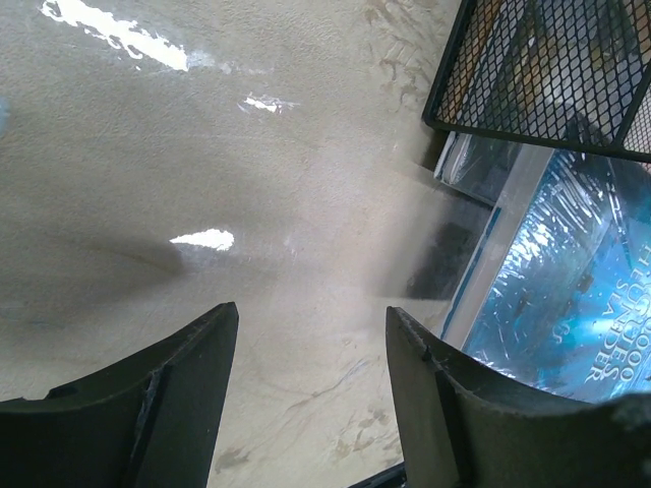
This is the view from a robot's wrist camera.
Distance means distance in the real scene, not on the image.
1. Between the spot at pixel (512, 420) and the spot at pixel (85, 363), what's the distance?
153 mm.
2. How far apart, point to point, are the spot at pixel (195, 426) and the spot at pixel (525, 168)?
208 mm.
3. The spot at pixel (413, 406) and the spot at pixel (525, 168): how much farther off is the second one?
122 mm.
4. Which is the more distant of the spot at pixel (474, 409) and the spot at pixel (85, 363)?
The spot at pixel (85, 363).
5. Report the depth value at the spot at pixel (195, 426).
103 mm.
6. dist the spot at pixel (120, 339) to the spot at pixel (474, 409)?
139 mm.
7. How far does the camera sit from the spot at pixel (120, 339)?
152 mm.
